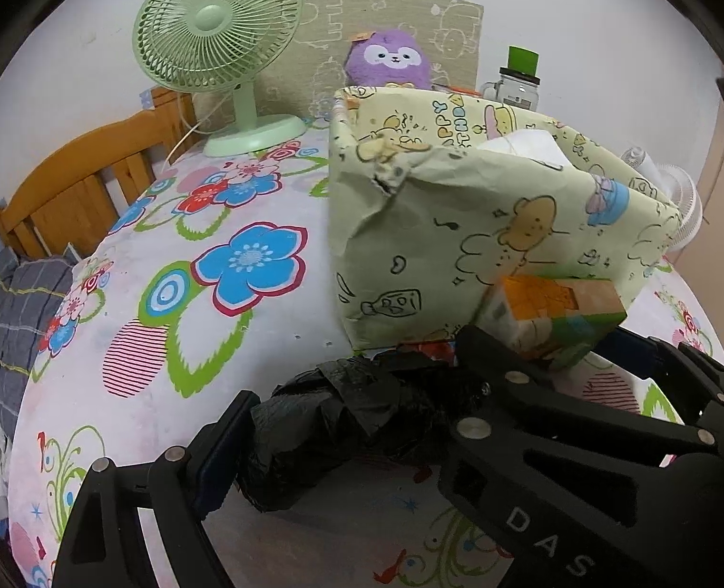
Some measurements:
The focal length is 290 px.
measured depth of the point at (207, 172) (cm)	32.2
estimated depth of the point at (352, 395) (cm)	8.0
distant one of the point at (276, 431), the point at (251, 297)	point at (251, 297)
